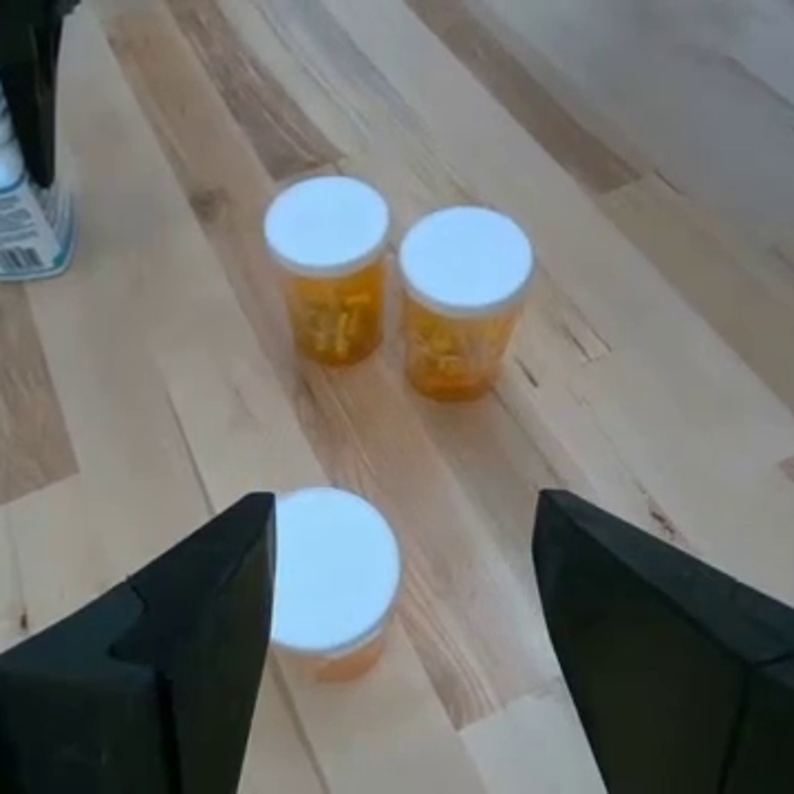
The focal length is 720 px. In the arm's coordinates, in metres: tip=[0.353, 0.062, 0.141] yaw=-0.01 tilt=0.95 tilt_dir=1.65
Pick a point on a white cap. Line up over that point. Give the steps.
White cap: pixel (338, 550)
Going straight down, the gripper lands at: (429, 715)
Error right in the image ≈ -0.021 m
Error up in the image ≈ 0.029 m
Image right, in the arm's axes = (cos(yaw), sin(yaw)) = (cos(-0.01), sin(-0.01)) = (1.000, -0.010)
Image up, in the arm's axes = (-sin(yaw), cos(yaw)) = (0.010, 1.000)
Move = error right × image right + error up × image up = -0.021 × (1.000, -0.010) + 0.029 × (0.010, 1.000) = (-0.021, 0.029) m
Target = tip + move = (0.353, 0.062) + (-0.021, 0.029) = (0.332, 0.091) m
Distance to move = √((-0.021)² + 0.029²) = 0.036 m
Already lined up (within 0.02 m)? 0.036 ≥ 0.02, so no
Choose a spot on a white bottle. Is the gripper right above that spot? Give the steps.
White bottle: pixel (14, 217)
Going straight down, the gripper lands at: (429, 715)
Error right in the image ≈ -0.165 m
Error up in the image ≈ 0.191 m
Image right, in the arm's axes = (cos(yaw), sin(yaw)) = (cos(-0.01), sin(-0.01)) = (1.000, -0.010)
Image up, in the arm's axes = (-sin(yaw), cos(yaw)) = (0.010, 1.000)
Move = error right × image right + error up × image up = -0.165 × (1.000, -0.010) + 0.191 × (0.010, 1.000) = (-0.163, 0.193) m
Target = tip + move = (0.353, 0.062) + (-0.163, 0.193) = (0.190, 0.255) m
Distance to move = √((-0.163)² + 0.193²) = 0.253 m
Lined up (within 0.02 m)? 0.253 ≥ 0.02, so no
